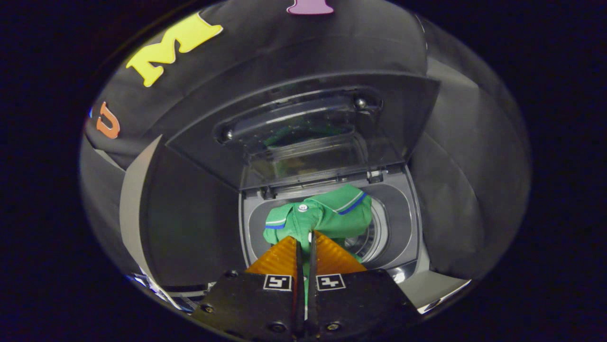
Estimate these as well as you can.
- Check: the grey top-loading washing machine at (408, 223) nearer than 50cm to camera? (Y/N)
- Y
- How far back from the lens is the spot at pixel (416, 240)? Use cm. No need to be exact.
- 21cm
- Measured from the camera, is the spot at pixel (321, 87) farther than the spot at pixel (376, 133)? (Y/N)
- N
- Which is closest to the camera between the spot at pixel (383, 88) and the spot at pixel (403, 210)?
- the spot at pixel (383, 88)
